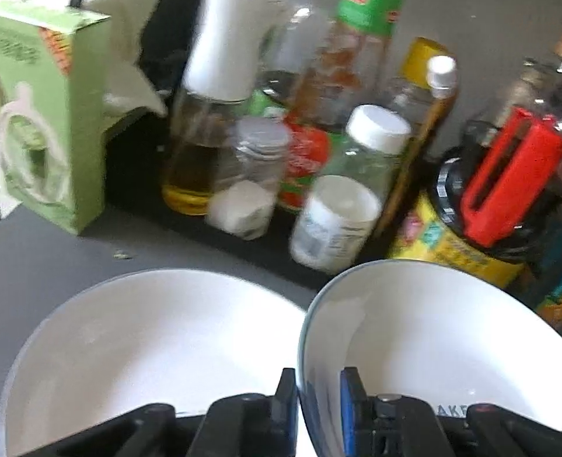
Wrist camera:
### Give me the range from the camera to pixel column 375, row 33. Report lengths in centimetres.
28.2 centimetres.

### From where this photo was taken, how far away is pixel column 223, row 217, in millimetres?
342 millimetres.

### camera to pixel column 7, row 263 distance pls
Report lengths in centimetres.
28.7 centimetres.

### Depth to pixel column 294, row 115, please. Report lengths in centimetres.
33.1 centimetres.

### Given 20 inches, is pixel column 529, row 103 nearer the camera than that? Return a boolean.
True

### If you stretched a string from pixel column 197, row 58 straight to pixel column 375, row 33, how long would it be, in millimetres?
127 millimetres.

